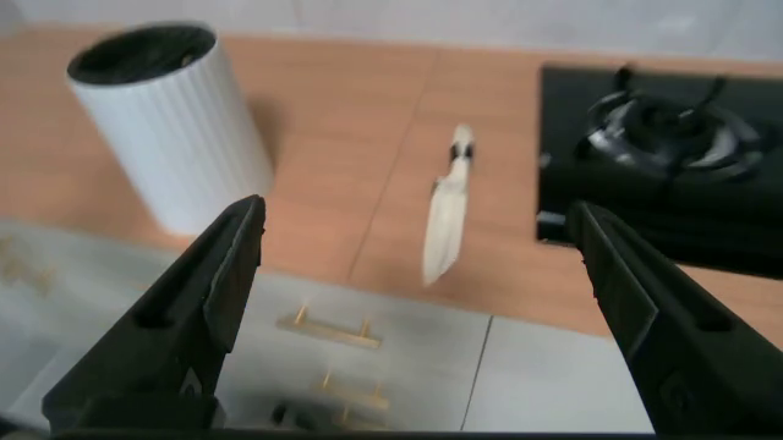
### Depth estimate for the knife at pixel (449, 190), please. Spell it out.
Five hundred millimetres.

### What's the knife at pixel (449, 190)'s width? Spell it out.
Forty-three millimetres.

